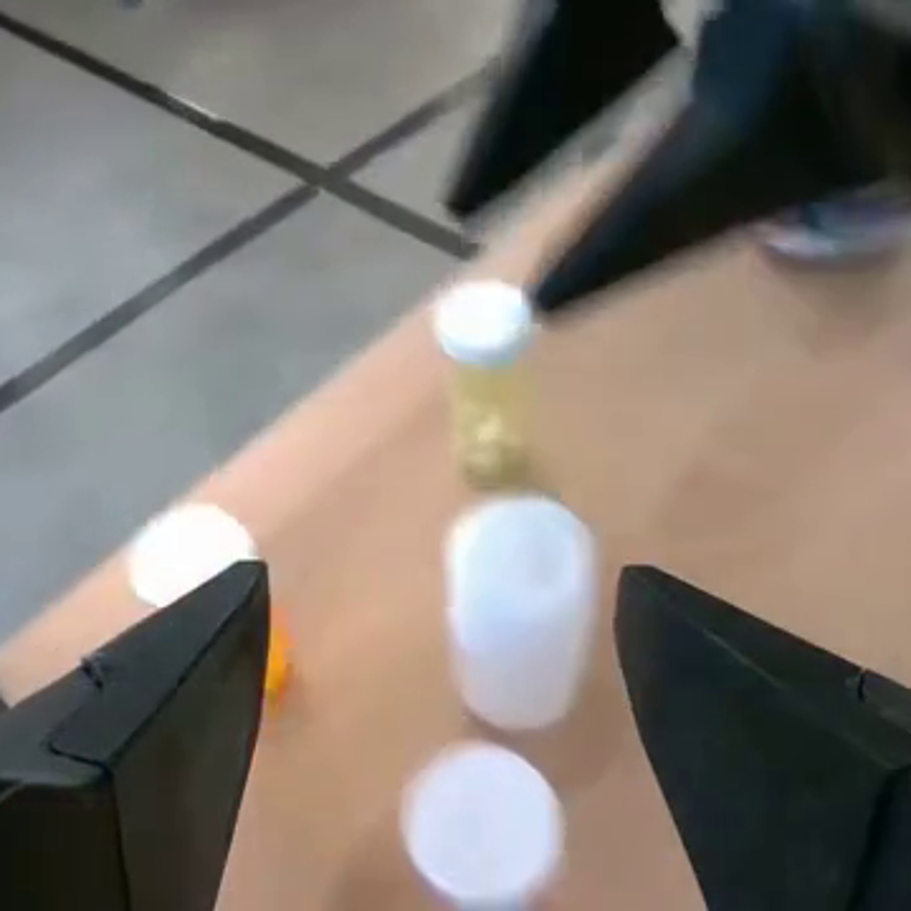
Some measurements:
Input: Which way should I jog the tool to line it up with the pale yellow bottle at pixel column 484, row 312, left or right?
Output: right
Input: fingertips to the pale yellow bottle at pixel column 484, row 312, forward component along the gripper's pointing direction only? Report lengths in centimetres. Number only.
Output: 12.8
